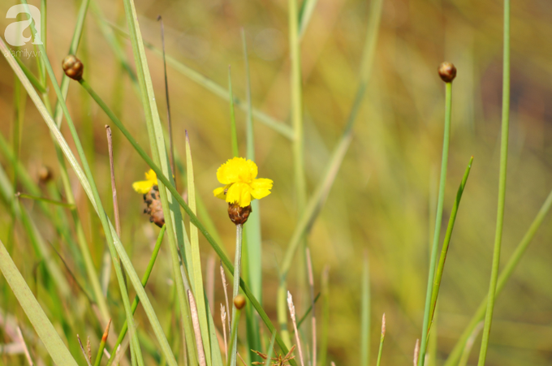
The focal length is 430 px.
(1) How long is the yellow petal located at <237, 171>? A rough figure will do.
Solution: 1 centimeter.
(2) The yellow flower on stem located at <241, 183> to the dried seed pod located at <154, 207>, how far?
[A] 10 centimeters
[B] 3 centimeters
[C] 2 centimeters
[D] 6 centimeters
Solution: B
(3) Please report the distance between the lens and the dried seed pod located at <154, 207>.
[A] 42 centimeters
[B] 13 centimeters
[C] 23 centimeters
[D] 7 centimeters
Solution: B
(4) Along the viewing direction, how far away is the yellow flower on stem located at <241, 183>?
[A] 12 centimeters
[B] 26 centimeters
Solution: A
